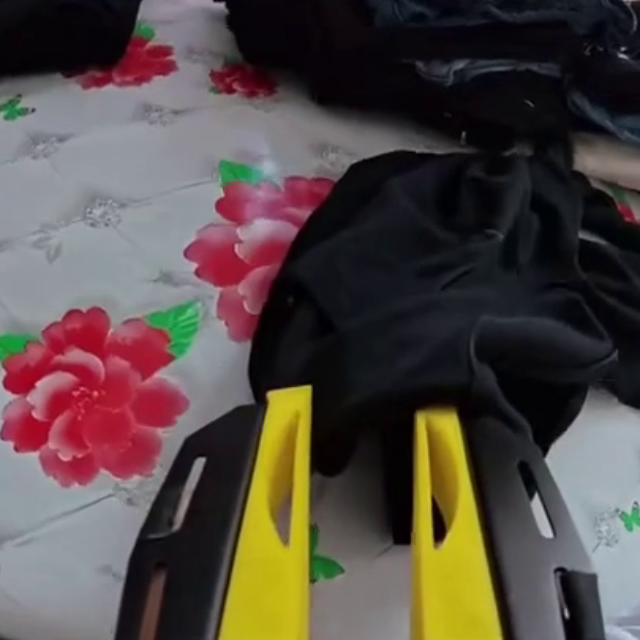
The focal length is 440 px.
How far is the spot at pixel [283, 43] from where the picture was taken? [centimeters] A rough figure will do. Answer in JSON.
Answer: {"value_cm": 53}
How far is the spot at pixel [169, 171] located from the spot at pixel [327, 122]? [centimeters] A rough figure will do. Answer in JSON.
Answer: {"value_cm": 22}
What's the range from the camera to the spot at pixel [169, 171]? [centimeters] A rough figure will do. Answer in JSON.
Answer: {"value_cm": 45}
